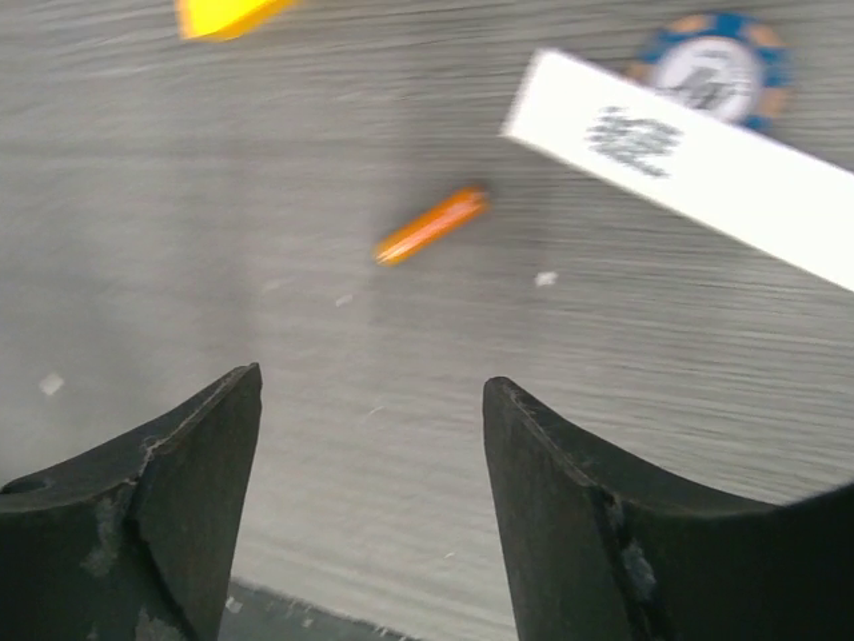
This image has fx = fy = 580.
### Between the orange battery and the white strip located at 835,223, which lies closer to the gripper fingers?
orange battery

